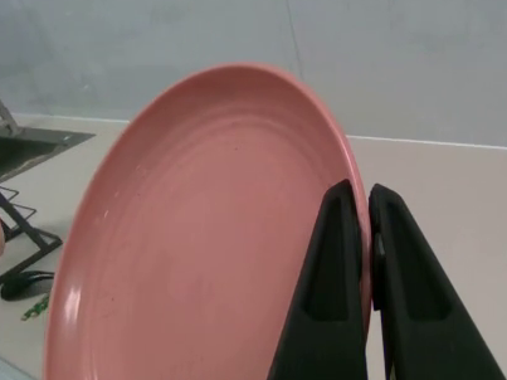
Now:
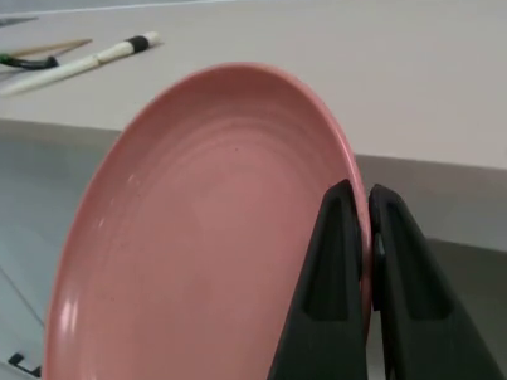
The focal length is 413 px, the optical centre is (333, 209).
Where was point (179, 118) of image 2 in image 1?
moved
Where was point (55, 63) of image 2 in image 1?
hidden
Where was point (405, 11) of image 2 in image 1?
[431, 198]
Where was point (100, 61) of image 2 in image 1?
hidden
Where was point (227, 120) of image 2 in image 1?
moved
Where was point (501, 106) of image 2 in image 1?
out of view
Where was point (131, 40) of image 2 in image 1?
hidden
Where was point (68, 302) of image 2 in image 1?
moved
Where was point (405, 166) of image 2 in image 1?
out of view
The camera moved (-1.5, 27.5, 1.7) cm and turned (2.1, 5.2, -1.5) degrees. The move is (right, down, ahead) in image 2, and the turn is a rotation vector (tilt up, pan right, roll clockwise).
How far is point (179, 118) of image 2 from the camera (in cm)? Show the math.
Same point in image 1: it moved, so can't triangulate
Depth by eye ≈ 17.0 cm
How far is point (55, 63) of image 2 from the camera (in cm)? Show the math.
Same point in image 1: hidden, so can't triangulate
Depth by eye ≈ 47.6 cm
